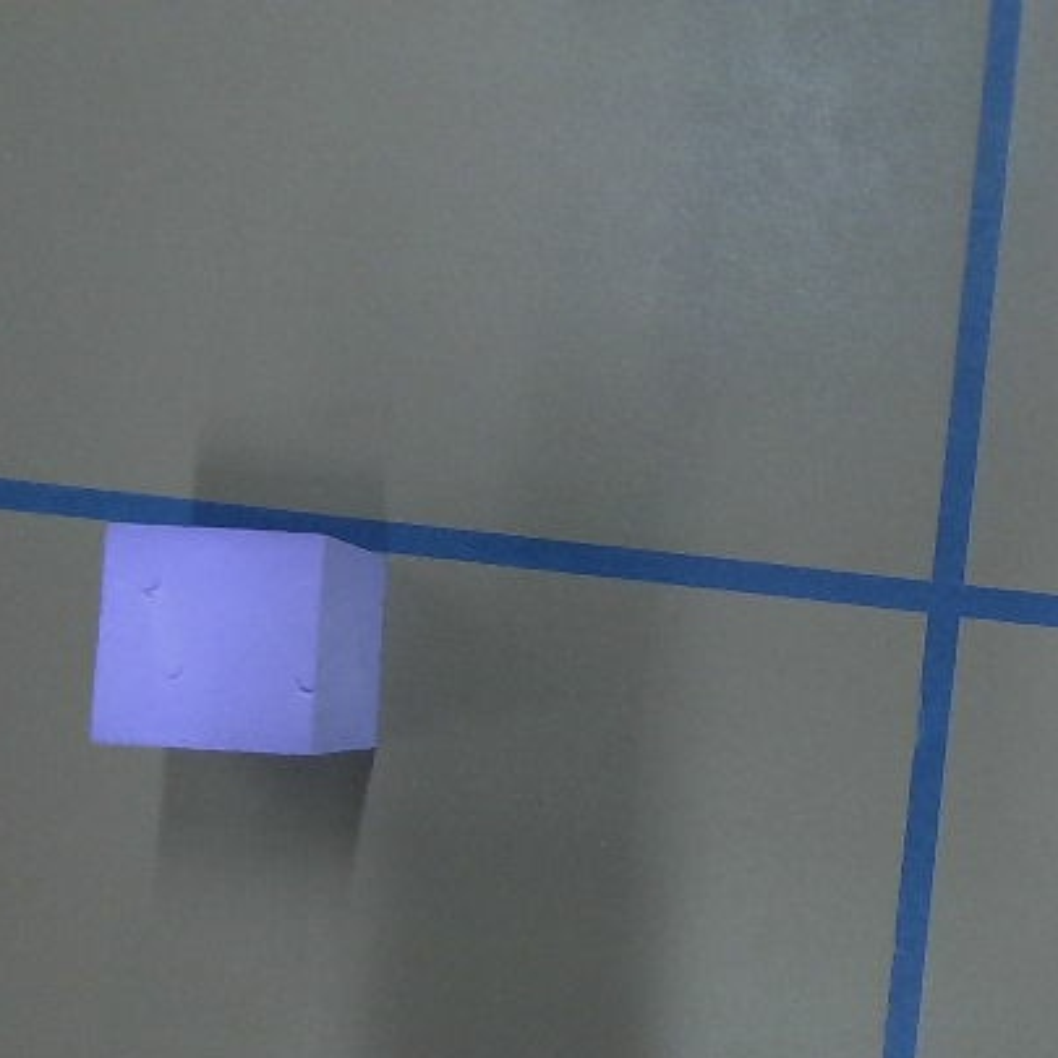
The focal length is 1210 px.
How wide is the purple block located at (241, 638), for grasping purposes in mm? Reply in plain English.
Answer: The real-world width of the purple block located at (241, 638) is close to 79 mm.
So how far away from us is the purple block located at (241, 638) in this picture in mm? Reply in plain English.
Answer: The distance from the camera to the purple block located at (241, 638) is 327 mm.
